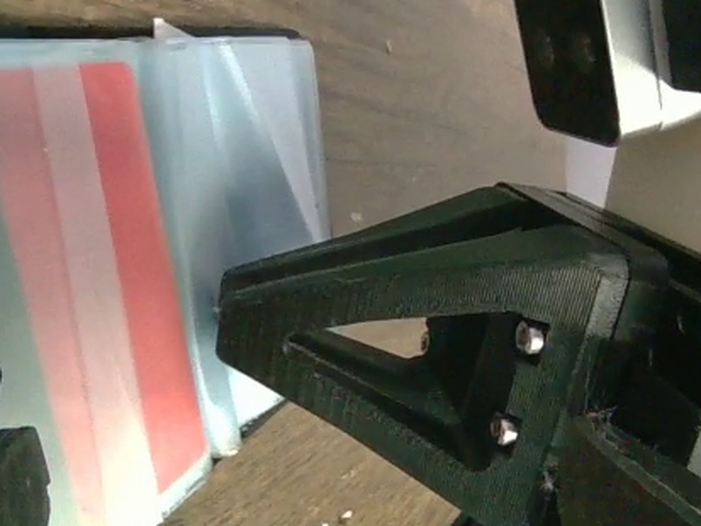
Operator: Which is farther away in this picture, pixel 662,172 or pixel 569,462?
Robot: pixel 662,172
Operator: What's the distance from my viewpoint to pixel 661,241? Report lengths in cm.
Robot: 15.3
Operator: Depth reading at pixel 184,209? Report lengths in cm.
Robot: 14.1
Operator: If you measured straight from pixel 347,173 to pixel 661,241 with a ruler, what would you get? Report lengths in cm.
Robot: 11.2
